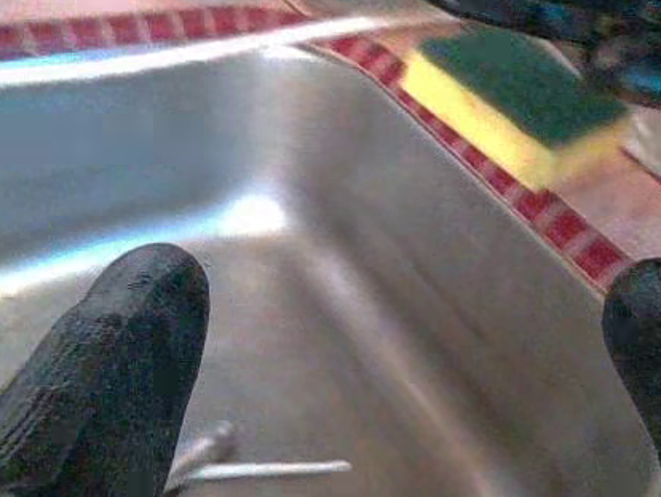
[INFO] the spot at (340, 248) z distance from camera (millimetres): 422
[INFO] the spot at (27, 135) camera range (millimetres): 340
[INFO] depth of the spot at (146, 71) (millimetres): 338
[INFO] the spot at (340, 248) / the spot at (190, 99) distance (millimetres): 132
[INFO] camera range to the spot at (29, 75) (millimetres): 310
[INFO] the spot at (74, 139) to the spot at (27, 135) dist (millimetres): 24
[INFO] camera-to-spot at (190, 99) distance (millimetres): 371
